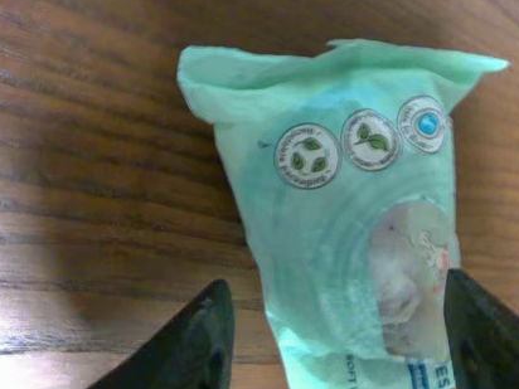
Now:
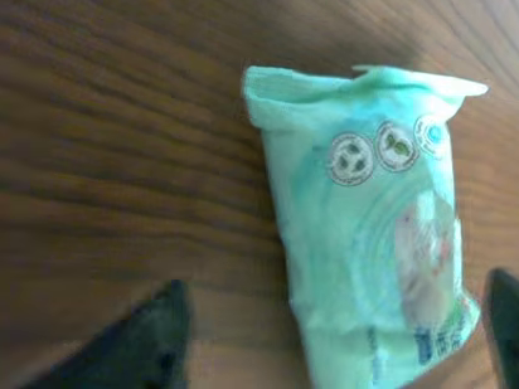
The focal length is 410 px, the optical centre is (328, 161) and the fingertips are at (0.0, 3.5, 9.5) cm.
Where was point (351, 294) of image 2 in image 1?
[320, 315]
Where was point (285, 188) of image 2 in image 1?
[237, 189]
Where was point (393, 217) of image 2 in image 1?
[367, 226]
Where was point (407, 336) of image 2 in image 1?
[394, 365]
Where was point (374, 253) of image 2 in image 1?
[345, 269]
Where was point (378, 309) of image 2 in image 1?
[354, 333]
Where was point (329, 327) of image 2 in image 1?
[302, 349]
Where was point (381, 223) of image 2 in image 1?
[351, 233]
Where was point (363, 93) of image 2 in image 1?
[331, 75]
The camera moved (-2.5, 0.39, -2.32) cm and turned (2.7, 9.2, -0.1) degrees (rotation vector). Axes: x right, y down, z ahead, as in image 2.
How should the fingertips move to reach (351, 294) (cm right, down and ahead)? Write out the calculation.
In image 1: (320, 315)
Lens distortion: small
Without the rotation = (320, 315) rotated by (-2.7, -9.2, 0.1) degrees = (252, 340)
Shift in x = 252 - 351 = -99 px
Pixels from centre = 252 - 328 = -76 px
Depth = (focal length * move right - pixels from centre * move ahead) / shift = (410 * (-2.5) - (-76) * (-2.32)) / (-99) = (-1025 - 176.32) / (-99) = -1201.32 / (-99) = 12.1 cm
Right of the camera = (x - centre x) * depth / focal length = (351 - 328) * 12.1 / 410 = 0.7 cm
Down from the camera = (y - centre y) * depth / focal length = (294 - 161) * 12.1 / 410 = 3.9 cm
From the fingertips = (right, down, depth) - fingertips = (0.7, 3.9, 12.1) - (0.0, 3.5, 9.5) = (0.7, 0.4, 2.6) cm
Is that point where the fingertips would close? no
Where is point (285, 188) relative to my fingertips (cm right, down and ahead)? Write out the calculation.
In image 1: (237, 189)
Lens distortion: small
Without the rotation = (237, 189) rotated by (-2.7, -9.2, 0.1) degrees = (164, 210)
Shift in x = 164 - 285 = -121 px
Pixels from centre = 164 - 328 = -164 px
Depth = (focal length * move right - pixels from centre * move ahead) / shift = (410 * (-2.5) - (-164) * (-2.32)) / (-121) = (-1025 - 380.48) / (-121) = -1405.48 / (-121) = 11.6 cm
Right of the camera = (x - centre x) * depth / focal length = (285 - 328) * 11.6 / 410 = -1.2 cm
Down from the camera = (y - centre y) * depth / focal length = (188 - 161) * 11.6 / 410 = 0.8 cm
From the fingertips = (right, down, depth) - fingertips = (-1.2, 0.8, 11.6) - (0.0, 3.5, 9.5) = (-1.2, -2.7, 2.1) cm
Is that point where the fingertips would close? no
